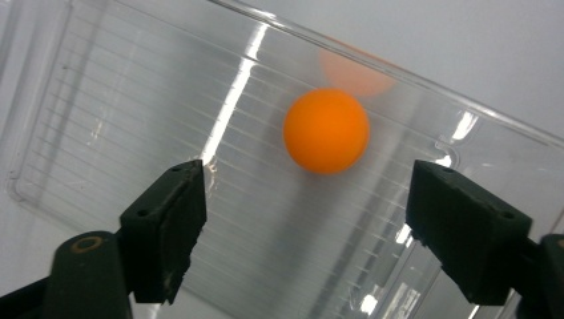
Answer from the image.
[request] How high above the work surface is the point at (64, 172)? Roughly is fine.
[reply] around 0 cm
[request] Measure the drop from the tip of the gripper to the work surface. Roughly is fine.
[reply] around 6 cm
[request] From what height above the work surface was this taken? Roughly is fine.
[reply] around 17 cm
